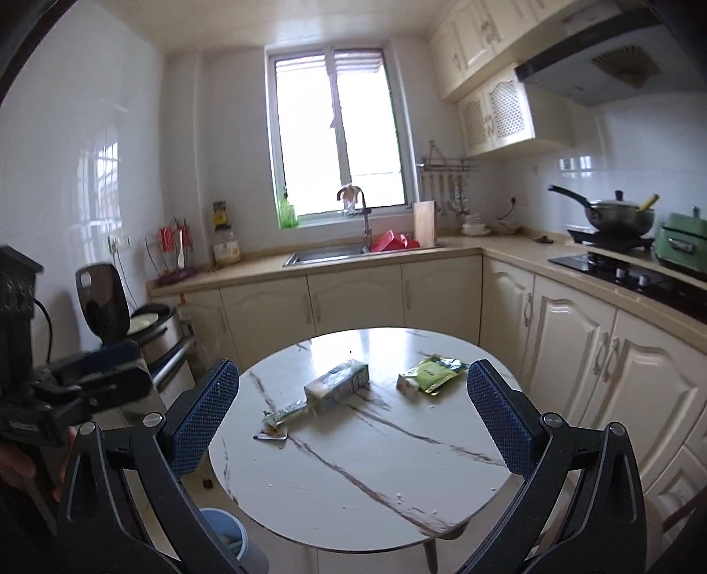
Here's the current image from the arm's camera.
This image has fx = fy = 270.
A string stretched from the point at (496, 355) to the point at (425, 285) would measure 49.0 centimeters.
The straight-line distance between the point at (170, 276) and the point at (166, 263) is 9.0 centimeters.
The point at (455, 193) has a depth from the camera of 164.7 centimeters.
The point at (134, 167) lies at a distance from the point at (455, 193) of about 194.2 centimeters.
